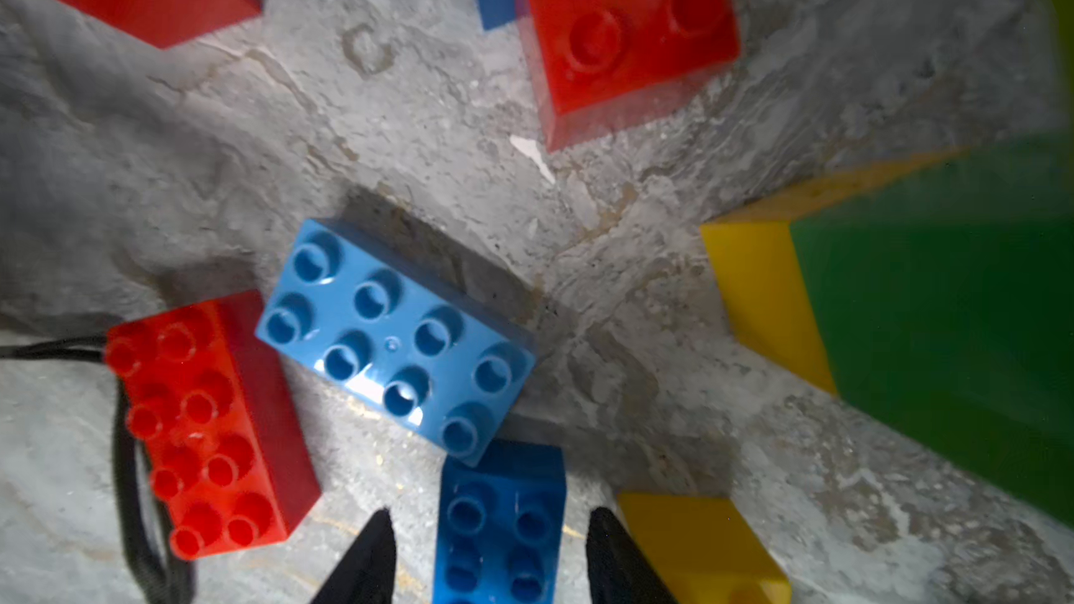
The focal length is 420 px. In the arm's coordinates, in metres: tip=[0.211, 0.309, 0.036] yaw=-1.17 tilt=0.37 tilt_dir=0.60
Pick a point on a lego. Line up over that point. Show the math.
Lego: at (394, 340)
Going straight down, the gripper lands at: (499, 513)
Gap right in the image ~ -0.025 m
Gap up in the image ~ 0.040 m
Image right, in the arm's axes = (cos(yaw), sin(yaw)) = (cos(-1.17), sin(-1.17)) = (0.390, -0.921)
Image up, in the arm's axes = (-sin(yaw), cos(yaw)) = (0.921, 0.390)
Move = gap right * image right + gap up * image up = -0.025 * (0.390, -0.921) + 0.040 * (0.921, 0.390) = (0.027, 0.039) m
Goal = tip + move = (0.211, 0.309) + (0.027, 0.039) = (0.238, 0.348) m
Length of the move = sqrt(0.027**2 + 0.039**2) = 0.047 m
Already lined up (within 0.02 m)? 0.047 >= 0.02, so no
